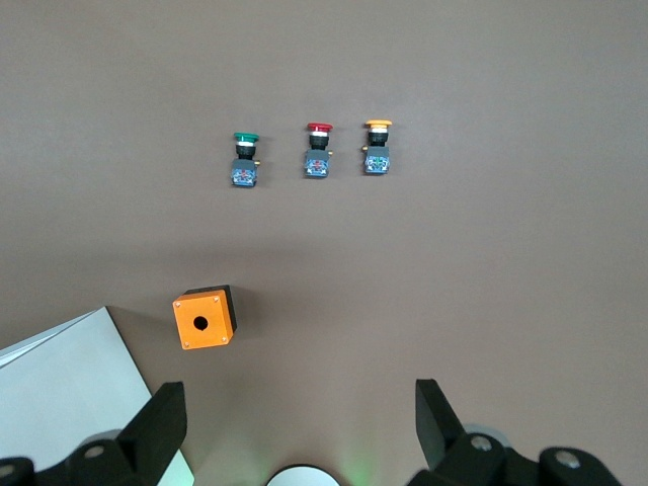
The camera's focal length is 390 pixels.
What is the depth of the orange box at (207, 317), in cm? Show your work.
True size ≈ 8.5 cm
Edges: (176, 322), (233, 313)
Size in pixels = sqrt((233 - 176)^2 + (322 - 313)^2) = 58 px
Depth = focal length * true size / size in pixels = 390 * 8.5 / 58 = 57.2 cm
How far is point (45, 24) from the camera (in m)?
0.571
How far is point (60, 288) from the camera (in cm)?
64.1
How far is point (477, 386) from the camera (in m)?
0.672
